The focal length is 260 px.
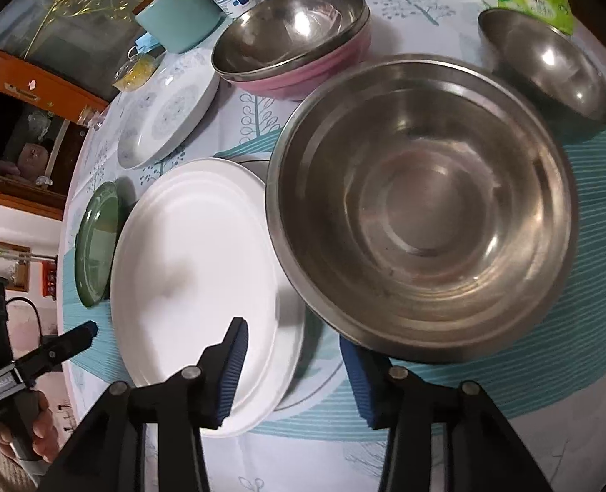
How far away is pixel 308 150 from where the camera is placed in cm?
13.0

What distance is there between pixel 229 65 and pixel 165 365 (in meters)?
0.261

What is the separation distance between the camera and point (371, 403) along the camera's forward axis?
0.208 feet

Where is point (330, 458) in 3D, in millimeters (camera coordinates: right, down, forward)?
(20, 142, 127)

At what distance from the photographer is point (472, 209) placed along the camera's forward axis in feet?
0.400

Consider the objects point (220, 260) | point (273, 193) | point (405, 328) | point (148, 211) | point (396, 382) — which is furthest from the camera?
point (148, 211)

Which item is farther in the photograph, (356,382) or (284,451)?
(284,451)

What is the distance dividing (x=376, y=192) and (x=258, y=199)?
0.075 metres

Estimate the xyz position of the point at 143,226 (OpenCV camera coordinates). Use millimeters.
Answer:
(-160, -21, 220)

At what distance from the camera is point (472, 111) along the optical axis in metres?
0.100

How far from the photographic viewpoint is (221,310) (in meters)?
0.178

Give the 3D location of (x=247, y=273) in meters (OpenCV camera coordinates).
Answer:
(-0.038, 0.019, 0.174)

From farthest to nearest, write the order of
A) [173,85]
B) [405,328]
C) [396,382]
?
[173,85]
[405,328]
[396,382]

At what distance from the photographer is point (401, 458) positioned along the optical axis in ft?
0.129

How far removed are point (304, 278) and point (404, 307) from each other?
0.047 meters

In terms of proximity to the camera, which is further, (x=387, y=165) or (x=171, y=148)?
(x=171, y=148)

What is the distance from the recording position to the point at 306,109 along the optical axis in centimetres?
12.4

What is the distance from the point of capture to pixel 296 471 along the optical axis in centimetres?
13.1

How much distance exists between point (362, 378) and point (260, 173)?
0.515 ft

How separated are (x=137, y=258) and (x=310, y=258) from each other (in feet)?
0.670

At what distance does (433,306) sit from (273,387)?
10.1 cm

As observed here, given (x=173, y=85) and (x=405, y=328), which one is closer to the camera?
(x=405, y=328)

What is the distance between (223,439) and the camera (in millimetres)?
158
